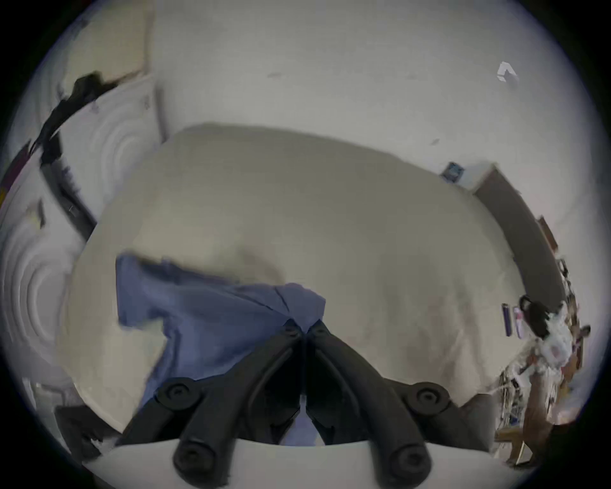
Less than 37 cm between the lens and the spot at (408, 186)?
No
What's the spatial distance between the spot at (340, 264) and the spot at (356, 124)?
81.7 cm
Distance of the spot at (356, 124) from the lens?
79.8 cm
